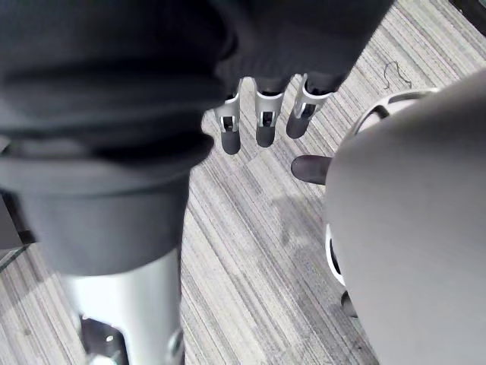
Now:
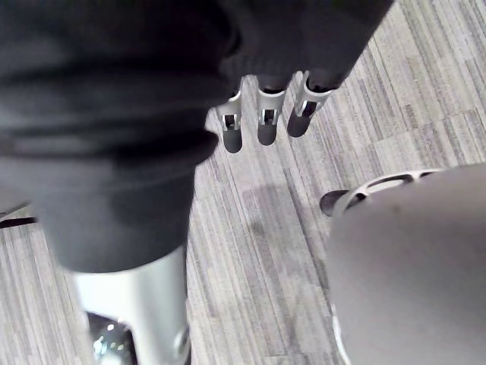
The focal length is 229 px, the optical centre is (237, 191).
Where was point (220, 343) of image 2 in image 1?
out of view
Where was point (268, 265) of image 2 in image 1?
[198, 293]
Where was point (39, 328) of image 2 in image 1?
out of view
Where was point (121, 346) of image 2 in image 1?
moved
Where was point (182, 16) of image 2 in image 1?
on the gripper
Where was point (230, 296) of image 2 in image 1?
hidden
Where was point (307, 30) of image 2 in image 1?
on the gripper
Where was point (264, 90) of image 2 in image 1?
on the gripper
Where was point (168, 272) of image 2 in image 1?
on the gripper
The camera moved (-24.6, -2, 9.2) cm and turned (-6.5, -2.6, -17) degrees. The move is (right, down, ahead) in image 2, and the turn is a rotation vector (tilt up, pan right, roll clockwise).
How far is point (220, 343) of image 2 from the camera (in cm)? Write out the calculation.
Same point in image 1: out of view, so can't triangulate
Estimated depth ≈ 67.3 cm
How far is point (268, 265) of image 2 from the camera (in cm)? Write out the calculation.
Same point in image 1: (198, 293)
Lens distortion: small
Corrected for the turn = (198, 293) rotated by (6.5, 2.6, 17) degrees = (187, 249)
Shift in x = 187 − 268 = -81 px
Pixels from centre = 187 − 237 = -50 px
Depth = (focal length × move right − pixels from centre × move ahead) / shift = (229 × (-24.6) − (-50) × 9.2) / (-81) = (-5633.4 − (-460)) / (-81) = -5173.4 / (-81) = 63.9 cm
